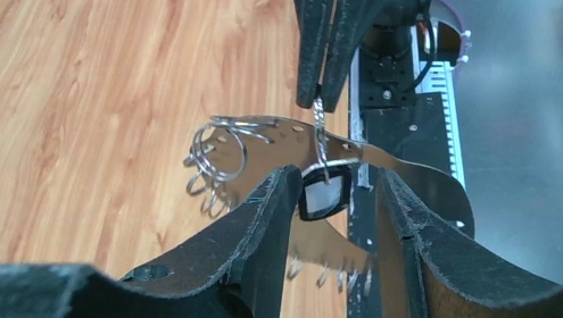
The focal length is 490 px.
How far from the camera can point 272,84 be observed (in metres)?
0.636

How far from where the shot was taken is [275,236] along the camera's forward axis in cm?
11.3

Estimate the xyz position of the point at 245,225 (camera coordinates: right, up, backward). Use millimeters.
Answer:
(-7, -13, -102)

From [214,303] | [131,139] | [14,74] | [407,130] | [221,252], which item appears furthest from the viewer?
[14,74]

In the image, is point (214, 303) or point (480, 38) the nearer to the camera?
point (214, 303)

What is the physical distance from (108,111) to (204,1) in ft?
0.692

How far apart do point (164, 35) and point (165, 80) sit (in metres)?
0.078

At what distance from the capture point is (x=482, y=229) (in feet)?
1.692

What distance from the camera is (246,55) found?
0.662m

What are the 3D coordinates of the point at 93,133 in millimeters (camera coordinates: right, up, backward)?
(-230, 33, -635)

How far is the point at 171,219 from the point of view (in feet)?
1.871

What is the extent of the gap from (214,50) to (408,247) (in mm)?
615

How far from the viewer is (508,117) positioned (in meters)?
0.570

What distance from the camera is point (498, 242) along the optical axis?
507 millimetres

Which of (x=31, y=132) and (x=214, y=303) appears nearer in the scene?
(x=214, y=303)

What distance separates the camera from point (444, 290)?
0.068 metres

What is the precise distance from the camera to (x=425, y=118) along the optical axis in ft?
1.911

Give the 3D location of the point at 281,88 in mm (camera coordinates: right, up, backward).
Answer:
(1, 92, -632)

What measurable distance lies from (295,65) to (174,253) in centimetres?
57.6

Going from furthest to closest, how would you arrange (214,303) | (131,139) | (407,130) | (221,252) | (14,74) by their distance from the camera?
(14,74) → (131,139) → (407,130) → (221,252) → (214,303)

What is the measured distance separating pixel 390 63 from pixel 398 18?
0.096 meters

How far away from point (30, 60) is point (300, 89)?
2.159 feet

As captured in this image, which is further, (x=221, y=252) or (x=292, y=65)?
(x=292, y=65)
